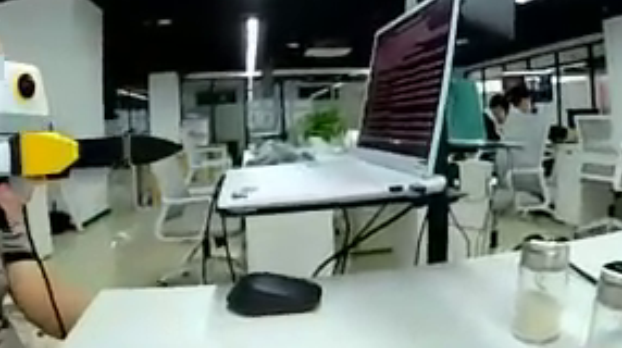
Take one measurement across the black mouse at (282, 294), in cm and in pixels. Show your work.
True size ≈ 9.5 cm
Endpoints: (229, 294), (320, 294)
Apparent size = 320 - 229 = 91 px
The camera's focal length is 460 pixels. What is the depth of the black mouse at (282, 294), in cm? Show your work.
Depth = focal length · true size / apparent size = 460 · 9.5 / 91 = 48.0 cm
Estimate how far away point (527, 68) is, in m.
4.741
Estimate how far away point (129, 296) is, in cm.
51.1
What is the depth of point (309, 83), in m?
5.052
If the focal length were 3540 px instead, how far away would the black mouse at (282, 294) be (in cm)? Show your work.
Depth = focal length · true size / apparent size = 3540 · 9.5 / 91 = 369.6 cm
